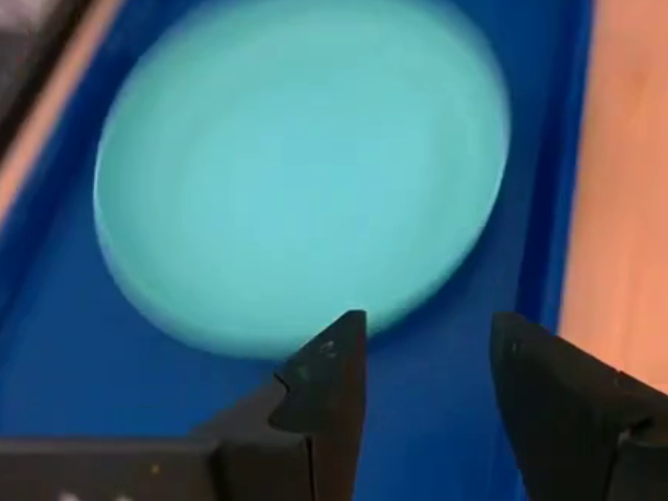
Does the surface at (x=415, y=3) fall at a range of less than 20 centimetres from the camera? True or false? False
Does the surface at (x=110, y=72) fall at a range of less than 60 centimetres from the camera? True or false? True
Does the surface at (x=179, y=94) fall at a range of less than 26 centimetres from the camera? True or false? False
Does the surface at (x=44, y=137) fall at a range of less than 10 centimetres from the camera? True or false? False
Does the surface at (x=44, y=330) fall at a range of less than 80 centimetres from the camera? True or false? True
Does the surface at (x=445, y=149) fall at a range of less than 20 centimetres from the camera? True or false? False
